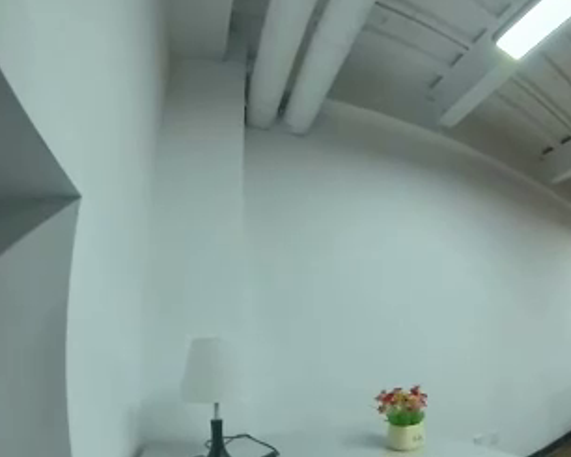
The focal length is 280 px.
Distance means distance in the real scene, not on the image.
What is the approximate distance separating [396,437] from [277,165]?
55.72 inches

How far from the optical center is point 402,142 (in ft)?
6.461

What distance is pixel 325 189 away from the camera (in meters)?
1.632

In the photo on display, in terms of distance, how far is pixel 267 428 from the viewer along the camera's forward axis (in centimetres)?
104.7

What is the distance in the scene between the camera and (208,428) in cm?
80.9

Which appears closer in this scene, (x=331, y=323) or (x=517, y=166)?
(x=331, y=323)

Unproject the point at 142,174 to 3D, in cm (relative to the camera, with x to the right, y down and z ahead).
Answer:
(-49.9, -21.3, 97.8)

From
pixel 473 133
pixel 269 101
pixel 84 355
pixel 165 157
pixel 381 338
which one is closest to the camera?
pixel 84 355

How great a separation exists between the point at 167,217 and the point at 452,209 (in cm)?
179.5

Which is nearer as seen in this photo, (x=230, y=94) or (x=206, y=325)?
(x=206, y=325)

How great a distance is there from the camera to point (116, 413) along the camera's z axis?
0.523 m

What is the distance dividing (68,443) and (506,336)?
242.5 cm

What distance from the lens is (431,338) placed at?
1459 millimetres

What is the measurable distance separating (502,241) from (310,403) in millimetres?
1936

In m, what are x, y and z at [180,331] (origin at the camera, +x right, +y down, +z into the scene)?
(-0.393, 0.361, 0.947)

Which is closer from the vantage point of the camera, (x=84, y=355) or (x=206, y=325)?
(x=84, y=355)

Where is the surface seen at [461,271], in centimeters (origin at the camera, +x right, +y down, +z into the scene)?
(116.5, 22.3, 170.0)

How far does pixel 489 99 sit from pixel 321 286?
212.0 centimetres

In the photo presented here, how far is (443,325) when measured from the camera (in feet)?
4.959

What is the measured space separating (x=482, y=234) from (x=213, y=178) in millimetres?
1864

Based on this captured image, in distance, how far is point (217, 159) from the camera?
130.7 centimetres

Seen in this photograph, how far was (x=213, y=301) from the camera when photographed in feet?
3.392

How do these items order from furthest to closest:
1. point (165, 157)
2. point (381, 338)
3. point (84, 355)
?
point (381, 338), point (165, 157), point (84, 355)
